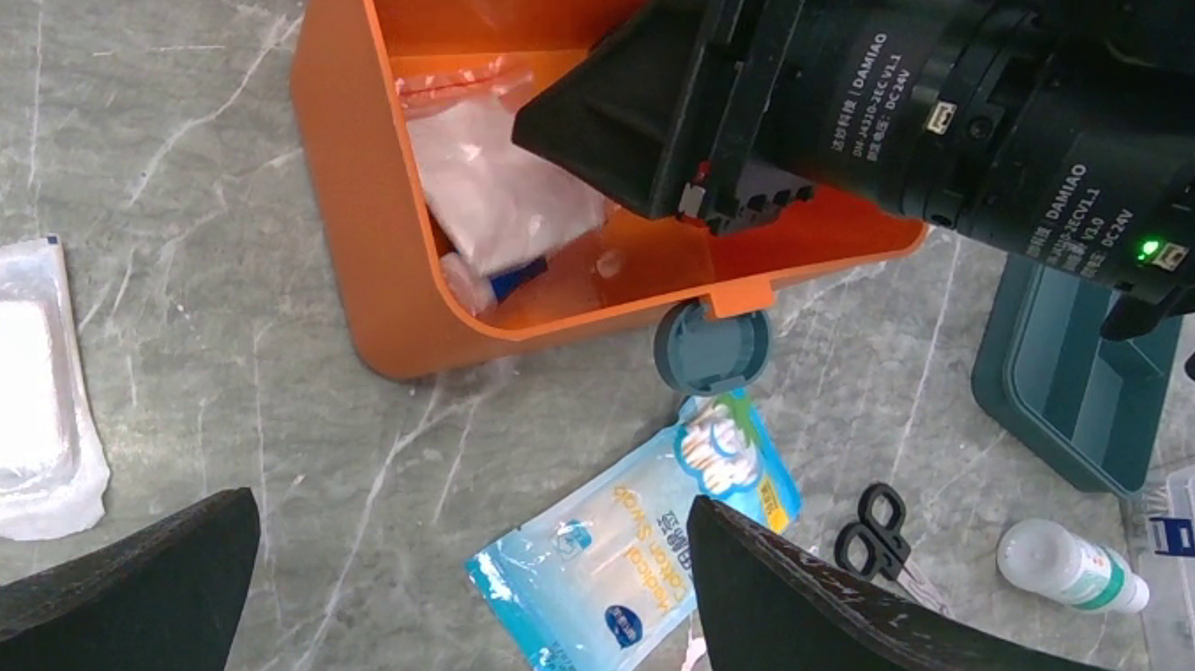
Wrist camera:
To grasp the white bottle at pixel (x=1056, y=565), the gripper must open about 4 centimetres.
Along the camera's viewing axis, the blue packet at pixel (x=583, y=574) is 36 centimetres out.
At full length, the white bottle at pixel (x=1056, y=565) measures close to 10 centimetres.
